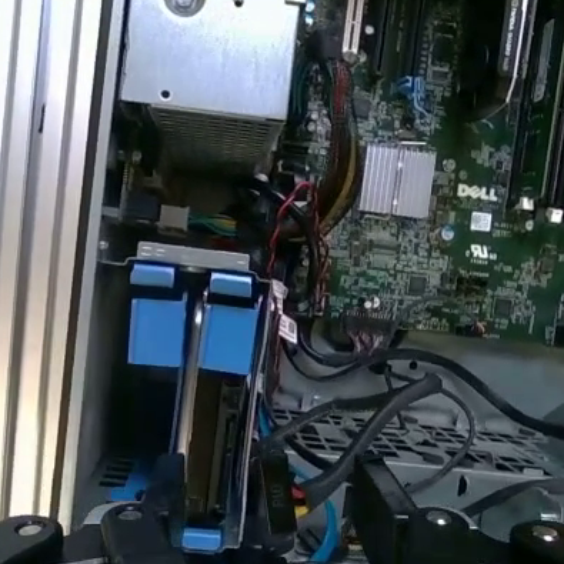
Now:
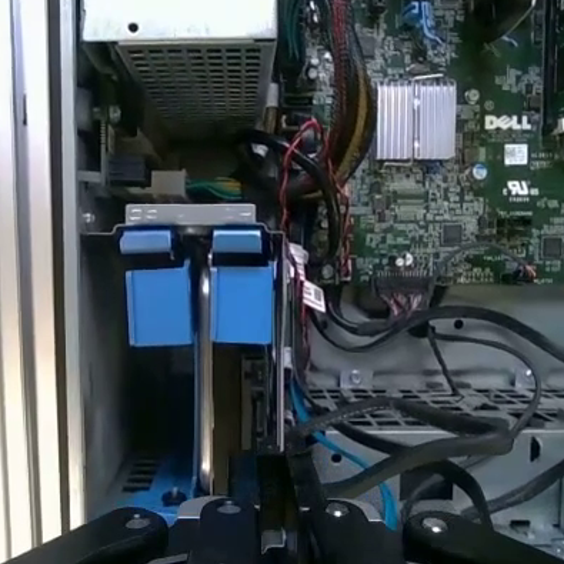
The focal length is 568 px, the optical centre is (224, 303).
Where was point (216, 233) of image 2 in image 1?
[213, 276]
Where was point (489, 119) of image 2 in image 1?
[461, 187]
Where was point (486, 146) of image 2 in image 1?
[456, 211]
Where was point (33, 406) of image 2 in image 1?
[17, 395]
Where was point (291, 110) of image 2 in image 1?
[288, 158]
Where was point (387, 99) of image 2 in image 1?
[374, 158]
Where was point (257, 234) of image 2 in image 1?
[249, 281]
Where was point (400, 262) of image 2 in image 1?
[368, 304]
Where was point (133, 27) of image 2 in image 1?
[165, 94]
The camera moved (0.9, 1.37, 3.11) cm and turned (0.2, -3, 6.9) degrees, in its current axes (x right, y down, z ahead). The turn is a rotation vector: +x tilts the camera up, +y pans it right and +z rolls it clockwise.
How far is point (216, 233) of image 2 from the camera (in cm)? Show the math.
In image 1: (213, 276)
Lens distortion: small
With the camera's turn undone = (213, 276) rotated by (-0.2, 3, -6.9) degrees = (240, 278)
Shift in y = 278 - 233 = 45 px
Pixels from centre = 278 - 303 = -25 px
Depth = (focal length * move down - pixels from centre * move ahead) / shift = (568 * 1.37 - (-25) * 3.11) / 45 = (778.16 - (-77.75)) / 45 = 855.91 / 45 = 19.0 cm
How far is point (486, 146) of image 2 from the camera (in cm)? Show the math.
In image 1: (456, 211)
Lens distortion: small
With the camera's turn undone = (456, 211) rotated by (-0.2, 3, -6.9) degrees = (478, 181)
Shift in y = 181 - 146 = 35 px
Pixels from centre = 181 - 303 = -122 px
Depth = (focal length * move down - pixels from centre * move ahead) / shift = (568 * 1.37 - (-122) * 3.11) / 35 = (778.16 - (-379.42)) / 35 = 1157.58 / 35 = 33.1 cm
